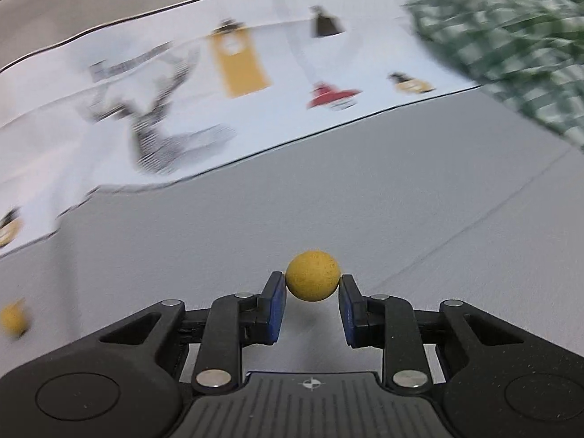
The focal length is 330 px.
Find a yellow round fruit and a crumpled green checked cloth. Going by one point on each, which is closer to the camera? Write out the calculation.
Yellow round fruit: at (312, 280), depth ≈ 14.1 cm
Crumpled green checked cloth: at (539, 52), depth ≈ 41.7 cm
Comparison: 14.1 < 41.7
Closer to the camera: yellow round fruit
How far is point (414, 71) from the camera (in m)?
0.518
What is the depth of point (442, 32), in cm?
52.1
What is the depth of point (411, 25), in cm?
58.7
